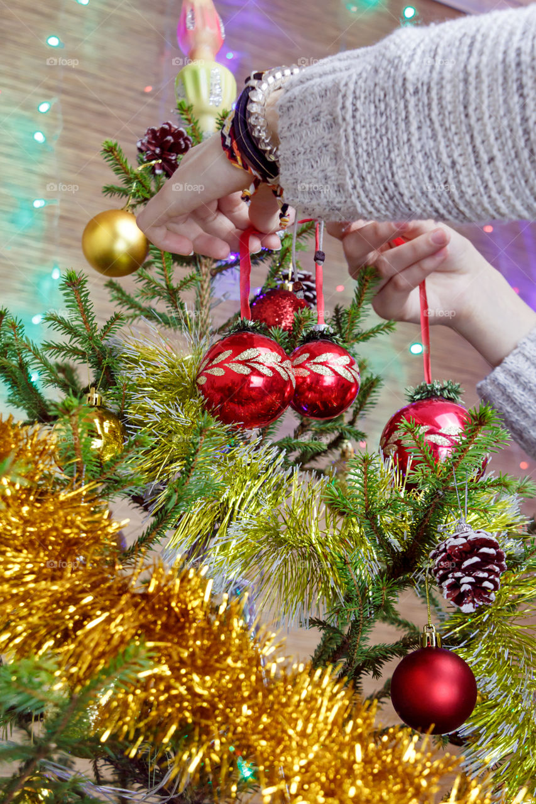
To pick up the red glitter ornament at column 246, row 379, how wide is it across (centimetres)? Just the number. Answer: 6.3
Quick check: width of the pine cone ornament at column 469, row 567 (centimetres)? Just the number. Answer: 4.1
